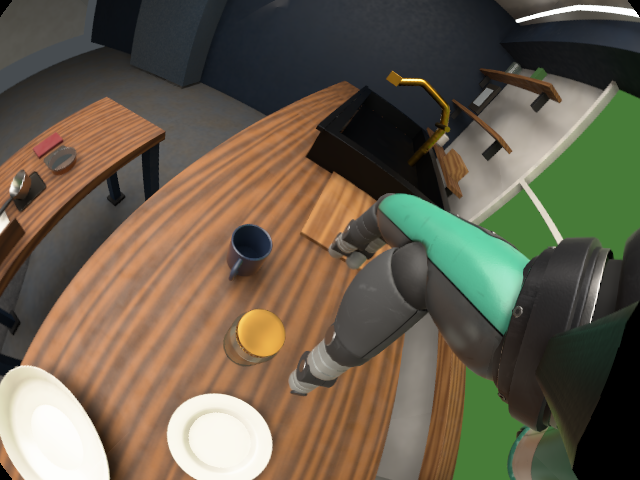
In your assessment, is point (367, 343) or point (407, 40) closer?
point (367, 343)

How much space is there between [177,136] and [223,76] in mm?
1451

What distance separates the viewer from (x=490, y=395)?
0.67m

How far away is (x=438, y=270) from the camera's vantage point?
0.08 meters

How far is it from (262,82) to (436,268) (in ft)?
11.18

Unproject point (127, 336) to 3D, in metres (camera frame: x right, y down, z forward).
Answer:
(-0.372, 0.186, 0.319)

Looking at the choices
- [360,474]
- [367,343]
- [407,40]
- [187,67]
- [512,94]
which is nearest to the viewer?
[367,343]

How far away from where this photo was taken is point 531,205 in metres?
0.97

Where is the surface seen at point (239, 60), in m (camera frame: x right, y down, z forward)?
(-1.099, -2.450, 2.423)

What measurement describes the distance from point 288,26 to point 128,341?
3.25 metres

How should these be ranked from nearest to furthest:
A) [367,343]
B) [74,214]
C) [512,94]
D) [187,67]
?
1. [367,343]
2. [74,214]
3. [512,94]
4. [187,67]

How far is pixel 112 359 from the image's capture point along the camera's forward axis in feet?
0.91

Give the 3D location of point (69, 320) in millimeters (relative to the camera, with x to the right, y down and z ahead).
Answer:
(-500, 161, 255)

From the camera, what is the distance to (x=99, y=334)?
0.936 feet

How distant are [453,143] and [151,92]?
3996 millimetres

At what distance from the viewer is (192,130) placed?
6.946ft

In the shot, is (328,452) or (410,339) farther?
(410,339)

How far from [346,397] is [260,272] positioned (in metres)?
0.37

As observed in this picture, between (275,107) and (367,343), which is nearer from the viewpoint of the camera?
(367,343)

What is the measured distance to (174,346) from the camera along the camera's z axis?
14.29 inches

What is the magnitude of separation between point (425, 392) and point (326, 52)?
3332 millimetres

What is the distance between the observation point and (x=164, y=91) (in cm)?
225.7

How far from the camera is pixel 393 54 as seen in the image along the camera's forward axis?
1976 mm
